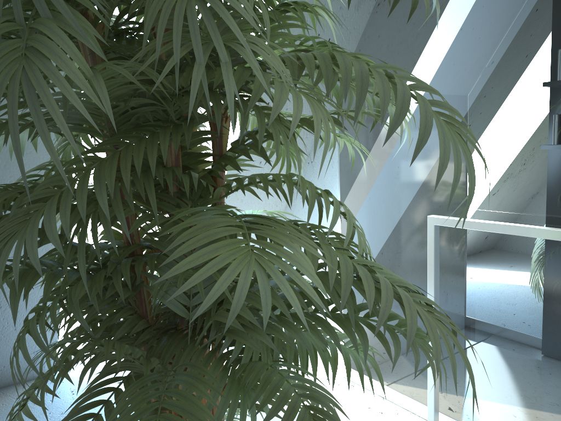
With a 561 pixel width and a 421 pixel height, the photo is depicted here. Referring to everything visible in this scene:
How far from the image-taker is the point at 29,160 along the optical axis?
1649 mm

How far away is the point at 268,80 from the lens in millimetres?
535

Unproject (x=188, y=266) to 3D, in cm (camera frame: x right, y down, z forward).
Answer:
(-9, 5, 45)

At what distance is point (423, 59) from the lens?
1792mm

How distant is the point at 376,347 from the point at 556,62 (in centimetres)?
133

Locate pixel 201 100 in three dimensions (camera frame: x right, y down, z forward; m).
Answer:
(-0.12, -0.17, 0.75)

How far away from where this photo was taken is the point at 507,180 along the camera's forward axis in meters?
1.58

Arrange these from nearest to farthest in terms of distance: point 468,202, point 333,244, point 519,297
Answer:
point 468,202, point 333,244, point 519,297

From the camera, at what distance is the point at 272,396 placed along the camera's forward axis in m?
0.64

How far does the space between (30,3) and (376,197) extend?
61.8 inches

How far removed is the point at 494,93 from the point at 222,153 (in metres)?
1.13

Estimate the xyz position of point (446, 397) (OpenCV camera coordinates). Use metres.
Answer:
(0.64, 0.72, 1.88)

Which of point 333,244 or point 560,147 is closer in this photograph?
point 333,244

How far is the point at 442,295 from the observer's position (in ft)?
6.04

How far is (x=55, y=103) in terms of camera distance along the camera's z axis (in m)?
0.41

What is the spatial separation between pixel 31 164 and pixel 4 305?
2.42 ft

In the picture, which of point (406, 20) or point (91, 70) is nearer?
point (91, 70)

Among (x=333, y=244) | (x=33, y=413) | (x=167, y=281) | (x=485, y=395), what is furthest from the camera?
(x=33, y=413)

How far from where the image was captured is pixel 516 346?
1.62 metres

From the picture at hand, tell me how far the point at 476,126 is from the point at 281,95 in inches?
52.2

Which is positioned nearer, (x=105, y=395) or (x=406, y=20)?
(x=406, y=20)

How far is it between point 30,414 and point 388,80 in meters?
0.95

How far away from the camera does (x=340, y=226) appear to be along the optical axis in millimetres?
2261
